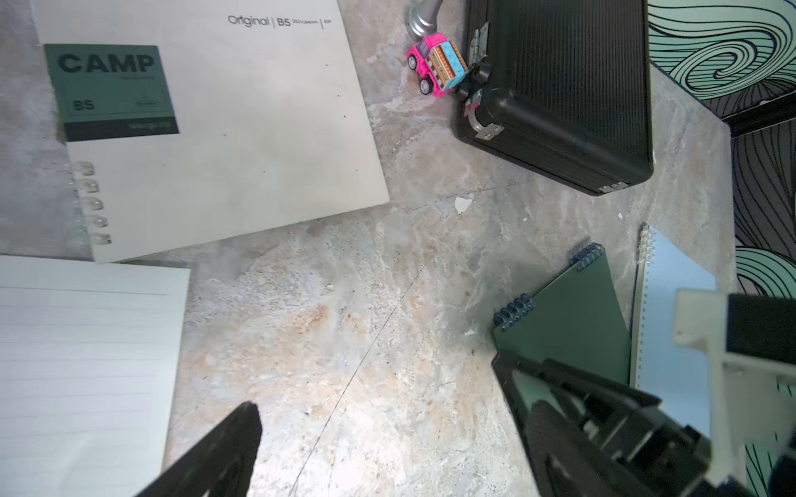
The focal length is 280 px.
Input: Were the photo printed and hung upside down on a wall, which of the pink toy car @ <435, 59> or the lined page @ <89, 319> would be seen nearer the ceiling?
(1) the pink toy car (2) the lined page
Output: (2)
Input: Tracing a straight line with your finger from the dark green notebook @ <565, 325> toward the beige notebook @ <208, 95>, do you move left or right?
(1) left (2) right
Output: (1)
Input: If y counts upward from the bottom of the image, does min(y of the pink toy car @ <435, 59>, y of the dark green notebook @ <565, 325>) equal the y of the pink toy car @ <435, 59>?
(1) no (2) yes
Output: (1)
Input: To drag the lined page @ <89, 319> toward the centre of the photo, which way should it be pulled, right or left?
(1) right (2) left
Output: (1)
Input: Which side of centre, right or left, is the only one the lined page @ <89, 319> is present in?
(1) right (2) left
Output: (2)
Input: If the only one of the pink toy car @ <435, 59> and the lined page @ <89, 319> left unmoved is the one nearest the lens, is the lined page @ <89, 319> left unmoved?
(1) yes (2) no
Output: (1)
